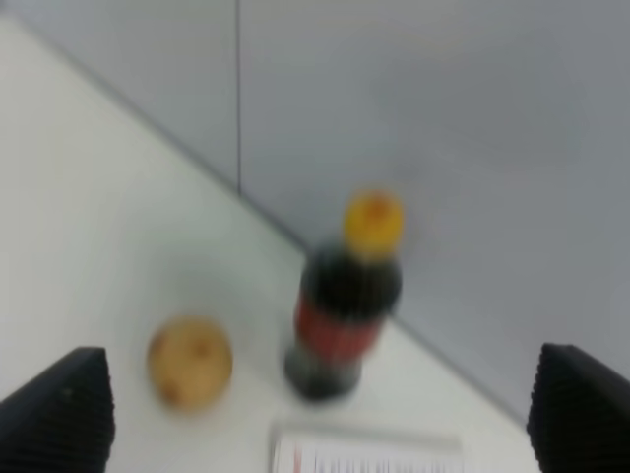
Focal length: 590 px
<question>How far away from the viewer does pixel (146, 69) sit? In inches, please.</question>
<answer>23.8 inches</answer>
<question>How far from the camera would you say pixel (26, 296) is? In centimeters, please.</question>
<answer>50.4 centimeters</answer>
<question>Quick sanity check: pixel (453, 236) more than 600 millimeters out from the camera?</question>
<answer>no</answer>
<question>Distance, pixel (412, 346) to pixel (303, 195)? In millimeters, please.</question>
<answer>166 millimeters</answer>
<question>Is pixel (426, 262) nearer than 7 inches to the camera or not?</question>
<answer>no</answer>
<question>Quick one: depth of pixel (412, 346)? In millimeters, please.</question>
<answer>528 millimeters</answer>
